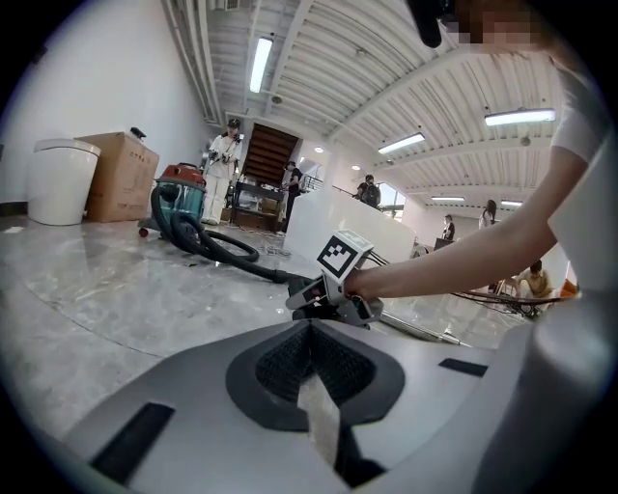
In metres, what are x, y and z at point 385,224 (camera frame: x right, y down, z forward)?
(0.786, -0.254, 1.356)

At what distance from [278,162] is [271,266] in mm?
4614

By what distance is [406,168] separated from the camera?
3.662m

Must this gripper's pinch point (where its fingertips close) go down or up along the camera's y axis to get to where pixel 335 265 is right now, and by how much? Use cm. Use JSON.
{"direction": "up", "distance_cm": 2.7}

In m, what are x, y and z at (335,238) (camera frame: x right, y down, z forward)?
(0.046, -0.018, 0.238)

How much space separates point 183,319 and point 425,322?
0.723 m

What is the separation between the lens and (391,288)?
21.1 centimetres

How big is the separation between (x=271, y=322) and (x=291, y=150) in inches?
193.24

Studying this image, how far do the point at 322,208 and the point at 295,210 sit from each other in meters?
0.551

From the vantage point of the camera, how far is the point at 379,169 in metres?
4.006

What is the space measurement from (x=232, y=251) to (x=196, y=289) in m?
0.474

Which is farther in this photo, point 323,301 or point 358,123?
point 358,123

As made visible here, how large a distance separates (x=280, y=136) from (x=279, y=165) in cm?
91.3

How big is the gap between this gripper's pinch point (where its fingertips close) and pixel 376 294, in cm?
16.3

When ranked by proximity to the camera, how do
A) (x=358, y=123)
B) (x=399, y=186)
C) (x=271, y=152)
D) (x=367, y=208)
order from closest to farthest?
(x=367, y=208) → (x=358, y=123) → (x=271, y=152) → (x=399, y=186)

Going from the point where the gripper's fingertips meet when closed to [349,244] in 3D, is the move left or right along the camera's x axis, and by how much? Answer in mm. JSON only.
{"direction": "right", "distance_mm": 58}

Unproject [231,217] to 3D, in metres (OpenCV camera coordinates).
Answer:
(-1.596, -0.675, 2.843)

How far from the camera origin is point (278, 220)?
131.10 inches

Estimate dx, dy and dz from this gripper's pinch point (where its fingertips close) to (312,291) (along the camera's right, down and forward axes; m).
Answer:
(0.002, 0.027, 0.162)

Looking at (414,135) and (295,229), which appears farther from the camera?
(414,135)

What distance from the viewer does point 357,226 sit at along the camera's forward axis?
120.6 cm

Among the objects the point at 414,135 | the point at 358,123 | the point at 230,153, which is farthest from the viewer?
the point at 358,123

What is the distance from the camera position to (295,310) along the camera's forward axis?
0.288 meters

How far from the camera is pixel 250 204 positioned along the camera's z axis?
3.535 metres

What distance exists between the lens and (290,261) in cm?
90.1

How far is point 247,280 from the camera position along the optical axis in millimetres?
481

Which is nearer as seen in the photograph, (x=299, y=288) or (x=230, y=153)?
(x=299, y=288)
